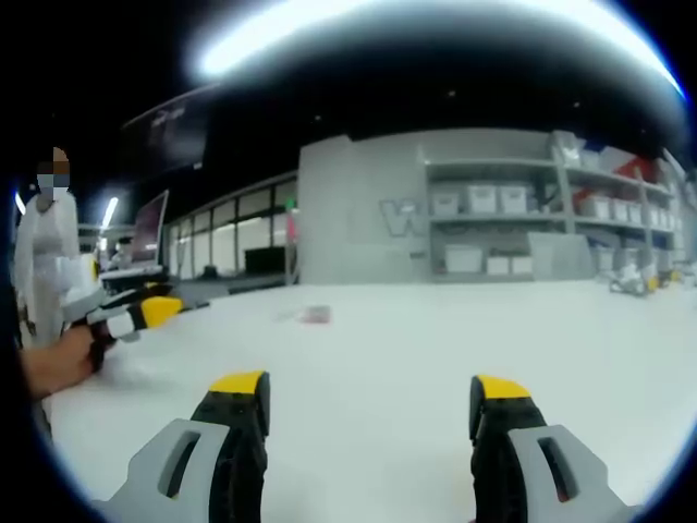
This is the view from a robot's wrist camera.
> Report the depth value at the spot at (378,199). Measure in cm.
282.4
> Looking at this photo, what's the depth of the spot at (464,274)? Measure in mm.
2145
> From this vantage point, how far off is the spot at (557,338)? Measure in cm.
23.9
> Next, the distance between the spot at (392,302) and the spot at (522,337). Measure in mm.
410
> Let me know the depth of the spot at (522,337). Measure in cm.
27.7
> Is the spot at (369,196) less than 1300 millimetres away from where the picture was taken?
no
